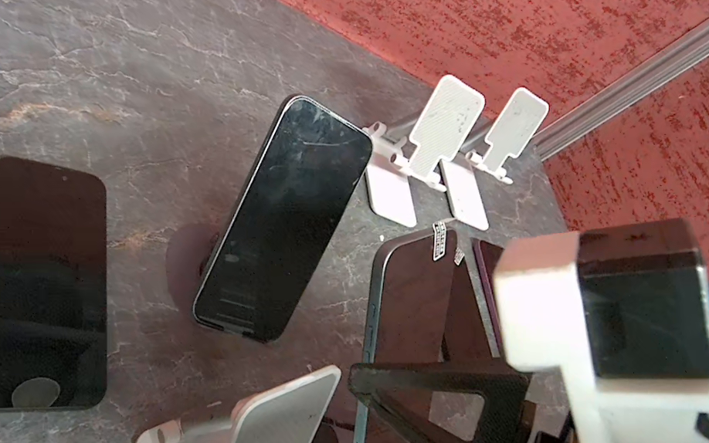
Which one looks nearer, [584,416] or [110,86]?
[584,416]

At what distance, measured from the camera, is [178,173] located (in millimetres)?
403

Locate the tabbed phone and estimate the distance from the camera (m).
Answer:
[412, 344], 0.313 m

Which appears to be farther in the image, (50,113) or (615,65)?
(615,65)

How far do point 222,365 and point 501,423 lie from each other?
0.20 metres

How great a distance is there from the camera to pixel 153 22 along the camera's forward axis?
0.46 meters

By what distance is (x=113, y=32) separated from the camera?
42.0 centimetres

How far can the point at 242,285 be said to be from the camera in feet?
1.07

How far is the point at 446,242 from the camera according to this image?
0.31m

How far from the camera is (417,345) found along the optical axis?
317mm

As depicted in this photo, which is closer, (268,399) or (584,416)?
(584,416)

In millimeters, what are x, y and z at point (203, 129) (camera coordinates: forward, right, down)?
(444, -134, -75)

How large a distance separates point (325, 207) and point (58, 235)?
0.560 ft

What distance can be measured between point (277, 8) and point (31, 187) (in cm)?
39.4

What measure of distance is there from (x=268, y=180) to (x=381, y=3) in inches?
18.27

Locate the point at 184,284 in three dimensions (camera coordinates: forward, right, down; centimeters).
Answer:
(36.1, -12.4, 4.3)

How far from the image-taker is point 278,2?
620mm

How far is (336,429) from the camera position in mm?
398
